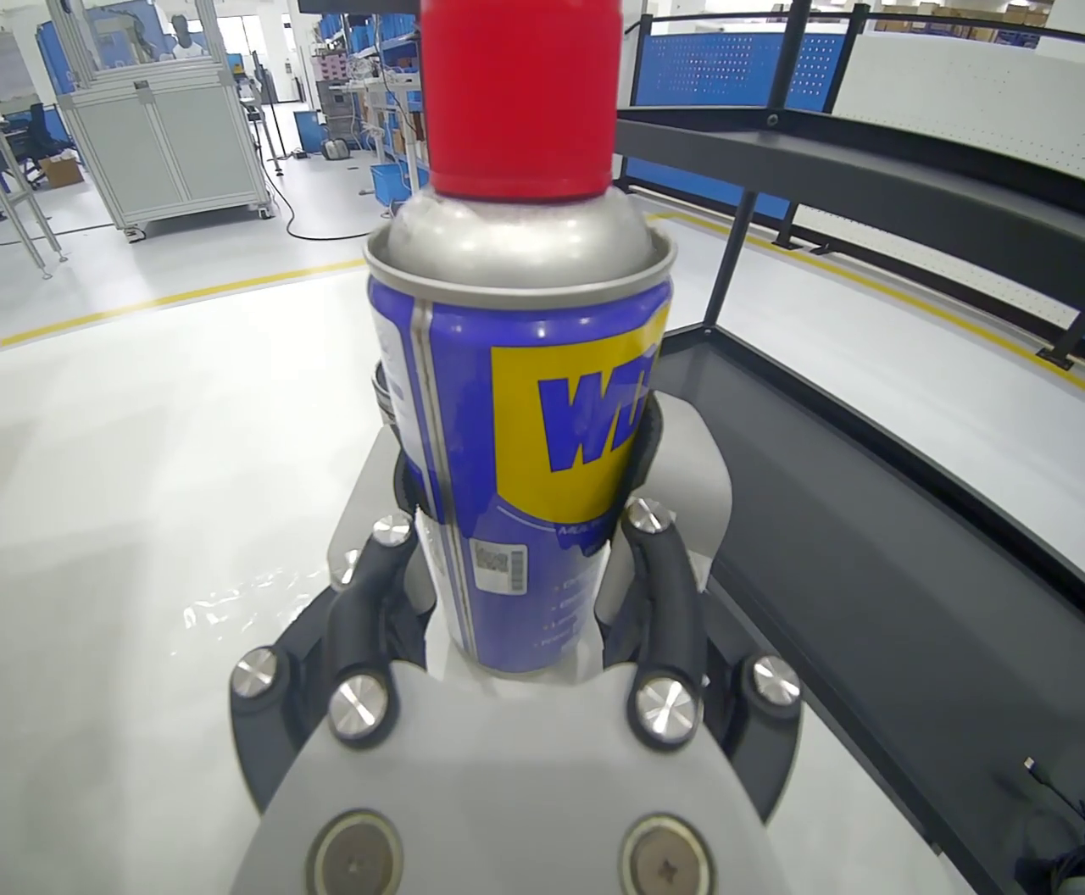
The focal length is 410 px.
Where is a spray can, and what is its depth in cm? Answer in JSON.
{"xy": [521, 287], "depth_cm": 6.5}
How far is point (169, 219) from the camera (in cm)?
278.2
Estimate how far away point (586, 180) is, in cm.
6.6
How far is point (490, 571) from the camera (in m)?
0.104
